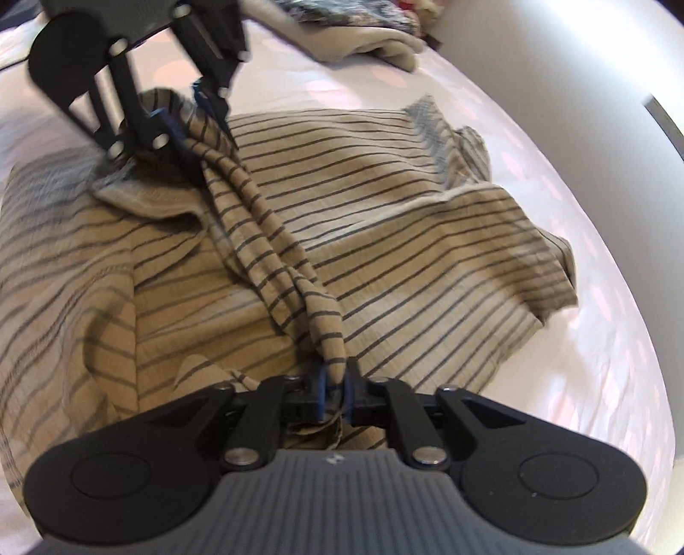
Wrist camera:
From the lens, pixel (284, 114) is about 241 mm away.
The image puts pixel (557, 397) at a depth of 271 mm.
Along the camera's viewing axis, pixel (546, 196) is 522 mm out.
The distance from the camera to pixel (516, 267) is 258 mm.
